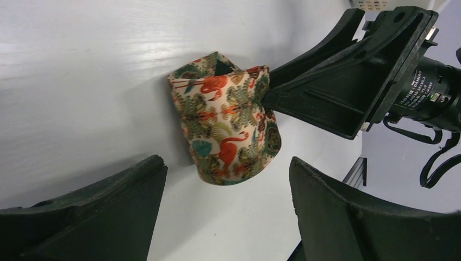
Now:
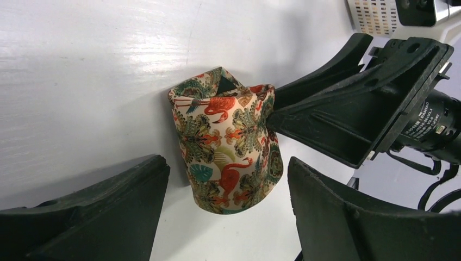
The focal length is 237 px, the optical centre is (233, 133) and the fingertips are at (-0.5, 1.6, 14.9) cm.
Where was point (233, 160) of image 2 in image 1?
[230, 134]
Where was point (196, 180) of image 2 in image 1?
[198, 156]
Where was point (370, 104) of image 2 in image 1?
[360, 76]
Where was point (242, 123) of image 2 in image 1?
[236, 100]
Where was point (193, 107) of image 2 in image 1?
[190, 87]
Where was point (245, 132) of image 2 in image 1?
[240, 108]
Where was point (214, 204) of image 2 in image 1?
[216, 176]
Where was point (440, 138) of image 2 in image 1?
[435, 106]
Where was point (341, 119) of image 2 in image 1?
[334, 93]
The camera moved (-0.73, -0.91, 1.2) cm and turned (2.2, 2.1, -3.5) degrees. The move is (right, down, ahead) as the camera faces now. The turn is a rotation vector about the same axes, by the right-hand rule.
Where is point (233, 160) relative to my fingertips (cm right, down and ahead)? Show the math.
Match in image 1: (230, 134)
Lens distortion: small
Corrected for the turn = (230, 134) rotated by (-2.2, -2.1, 3.5) degrees = (221, 143)
Disparity in y = 143 − 160 = -17 px
Pixels from centre = 143 − 133 = 10 px
Depth = (focal length × move down − pixels from centre × move ahead) / disparity = (237 × (-0.91) − 10 × 1.2) / (-17) = (-215.67 − 12) / (-17) = -227.67 / (-17) = 13.4 cm
Right of the camera = (x − centre x) × depth / focal length = (233 − 233) × 13.4 / 237 = 0.0 cm
Down from the camera = (y − centre y) × depth / focal length = (160 − 133) × 13.4 / 237 = 1.5 cm
From the fingertips = (right, down, depth) − fingertips = (0.0, 1.5, 13.4) − (-0.5, 1.6, 14.9) = (0.5, -0.1, -1.5) cm
Between the fingers? maybe
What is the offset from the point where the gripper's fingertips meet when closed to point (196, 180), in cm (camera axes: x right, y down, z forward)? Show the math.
Match in image 1: (198, 156)
Lens distortion: small
Corrected for the turn = (198, 156) rotated by (-2.2, -2.1, 3.5) degrees = (187, 163)
Disparity in y = 163 − 180 = -17 px
Pixels from centre = 163 − 133 = 30 px
Depth = (focal length × move down − pixels from centre × move ahead) / disparity = (237 × (-0.91) − 30 × 1.2) / (-17) = (-215.67 − 36) / (-17) = -251.67 / (-17) = 14.8 cm
Right of the camera = (x − centre x) × depth / focal length = (196 − 233) × 14.8 / 237 = -2.3 cm
Down from the camera = (y − centre y) × depth / focal length = (180 − 133) × 14.8 / 237 = 2.9 cm
From the fingertips = (right, down, depth) − fingertips = (-2.3, 2.9, 14.8) − (-0.5, 1.6, 14.9) = (-1.8, 1.3, -0.1) cm
Between the fingers? yes
